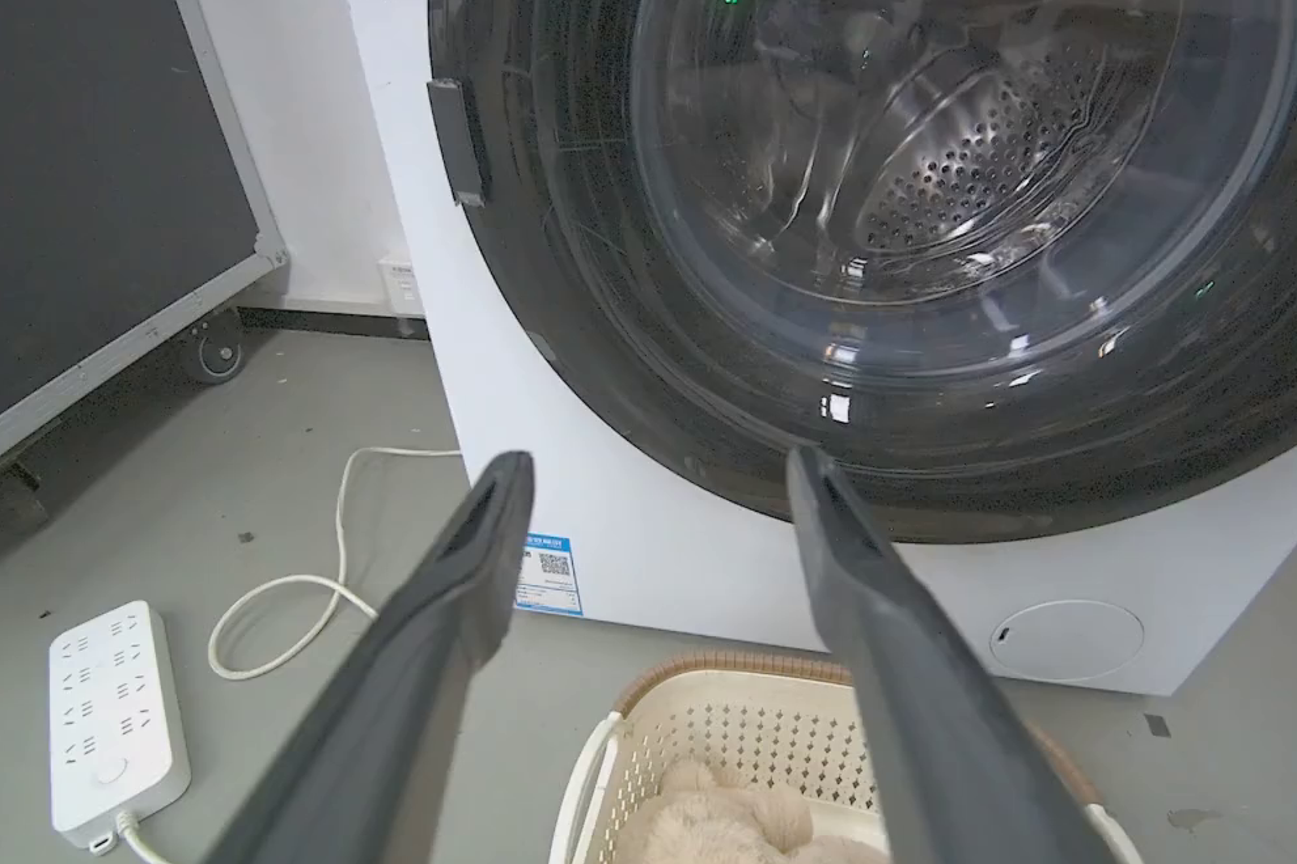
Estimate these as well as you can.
Input: To get the machine located at 1042,236 to the white power strip, which way does it have to go in the frame: down or up?
Output: down
Input: which way does the white power strip need to move to get to the machine located at 1042,236? left or right?
Output: right
Input: So to get the machine located at 1042,236 to the white power strip, are we moving it closer to the camera or farther from the camera?
Output: farther
Input: Hey, can you tell me if the white power strip is narrower than 8 inches? Answer yes or no.
Output: yes
